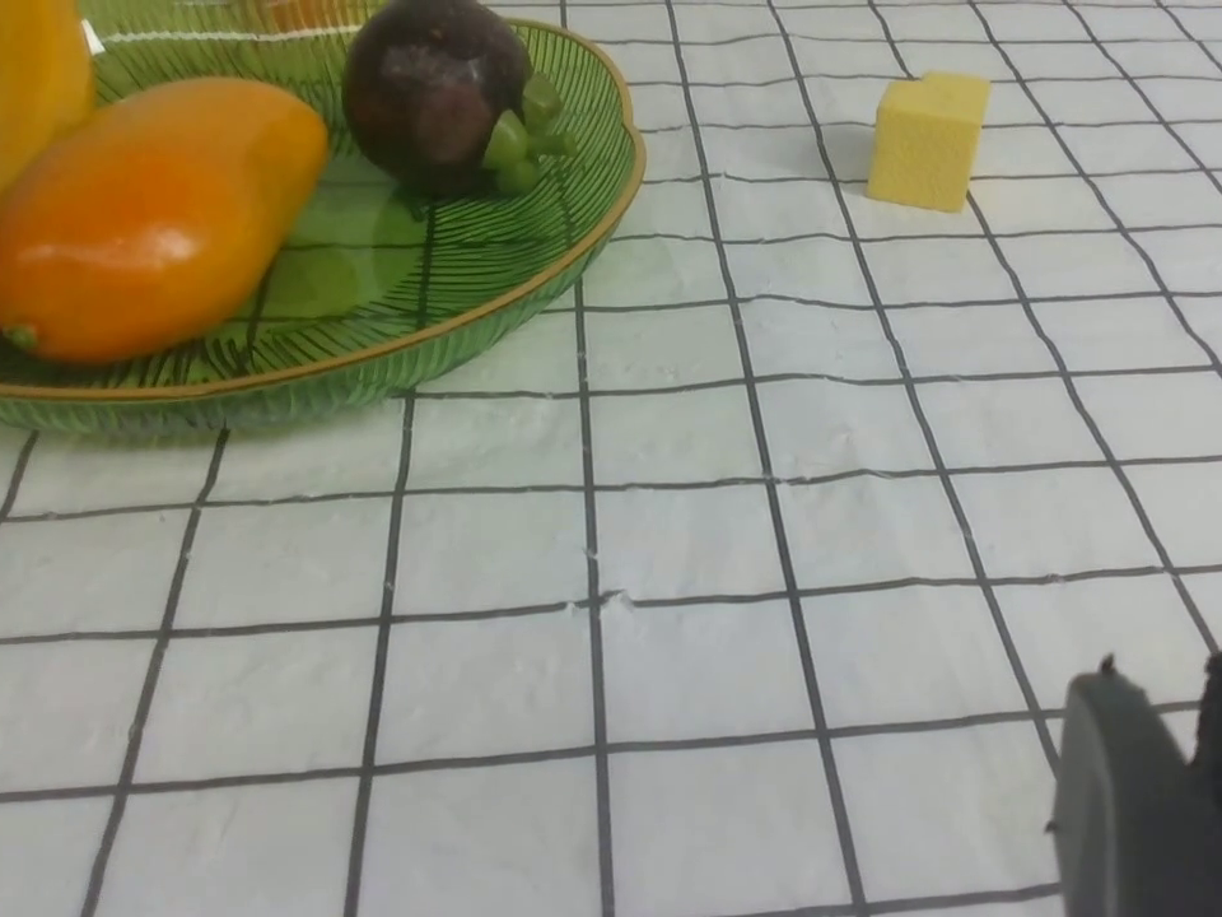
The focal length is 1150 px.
Query: If this photo were printed on thin paper, held up to a light and viewed from the back, on which side would the fruit at pixel (x=143, y=220) be: left or right?
Result: right
Query: Which way should the camera pan to push the fruit at pixel (x=143, y=220) further from the centre of the view, right or left?
Result: right
